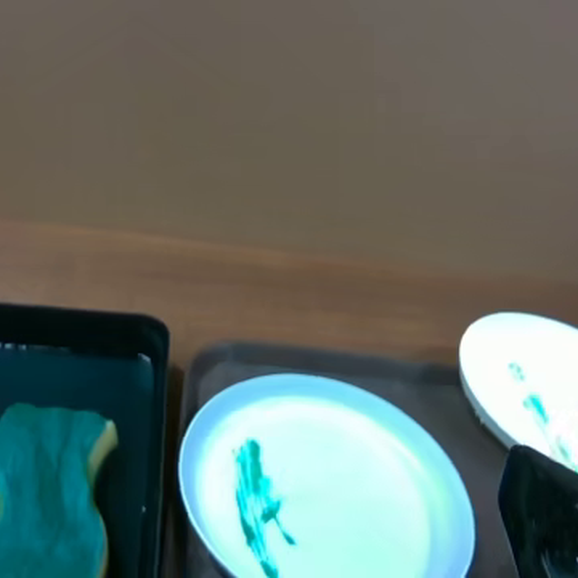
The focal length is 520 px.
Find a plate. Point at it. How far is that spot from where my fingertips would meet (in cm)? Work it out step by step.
Where the fingertips would meet: at (236, 474), depth ≈ 9.5 cm
Plate: at (325, 495), depth ≈ 33.5 cm
Forward = object depth - fingertip depth = 33.5 - 9.5 = 24.0 cm
Right of the fingertips ≈ 5.5 cm
Down from the fingertips ≈ 9.8 cm
Total distance = sqrt(forward^2 + right^2 + down^2) = sqrt(24.0^2 + 5.5^2 + 9.8^2) = 26.5 cm
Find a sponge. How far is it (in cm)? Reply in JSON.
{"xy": [53, 442], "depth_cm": 30.5}
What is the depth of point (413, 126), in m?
0.568
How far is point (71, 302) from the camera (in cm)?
48.1
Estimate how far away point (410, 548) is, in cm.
31.2
